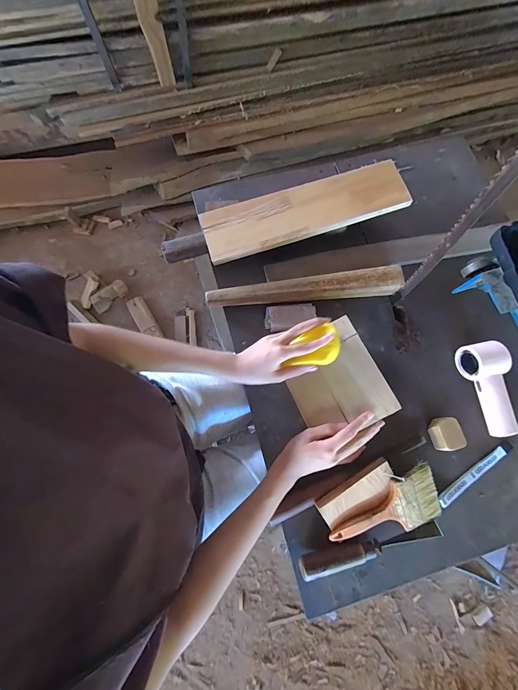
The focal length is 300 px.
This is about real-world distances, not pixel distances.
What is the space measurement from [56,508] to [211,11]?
5.121ft

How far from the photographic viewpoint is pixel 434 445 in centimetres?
51.4

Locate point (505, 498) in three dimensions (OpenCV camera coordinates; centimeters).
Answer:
(42.5, 26.4, 50.6)

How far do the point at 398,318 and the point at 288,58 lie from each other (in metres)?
1.233

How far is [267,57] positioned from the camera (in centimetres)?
113.6

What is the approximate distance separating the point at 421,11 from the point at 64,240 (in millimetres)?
1772

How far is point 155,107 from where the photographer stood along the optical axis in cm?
116.5

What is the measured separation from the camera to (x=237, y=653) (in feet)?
3.575

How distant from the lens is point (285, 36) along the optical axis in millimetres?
1105

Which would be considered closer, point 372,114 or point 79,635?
point 79,635

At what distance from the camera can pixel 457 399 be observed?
53.5cm

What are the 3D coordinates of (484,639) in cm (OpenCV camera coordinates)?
(85.5, 111.1, 112.5)

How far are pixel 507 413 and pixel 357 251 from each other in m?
0.388

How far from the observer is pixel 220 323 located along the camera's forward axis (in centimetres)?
133.0

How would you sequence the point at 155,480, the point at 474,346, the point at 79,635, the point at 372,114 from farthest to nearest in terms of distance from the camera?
the point at 372,114 > the point at 474,346 > the point at 155,480 > the point at 79,635

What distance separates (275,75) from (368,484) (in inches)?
58.04

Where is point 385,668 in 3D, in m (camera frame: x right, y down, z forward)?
(0.468, 1.188, 1.107)

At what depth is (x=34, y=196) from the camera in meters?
1.365

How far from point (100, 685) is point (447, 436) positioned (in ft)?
1.694

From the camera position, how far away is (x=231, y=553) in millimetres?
410

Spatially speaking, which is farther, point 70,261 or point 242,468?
point 70,261

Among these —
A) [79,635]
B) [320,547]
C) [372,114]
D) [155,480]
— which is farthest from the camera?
[372,114]

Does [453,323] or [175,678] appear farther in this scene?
[175,678]
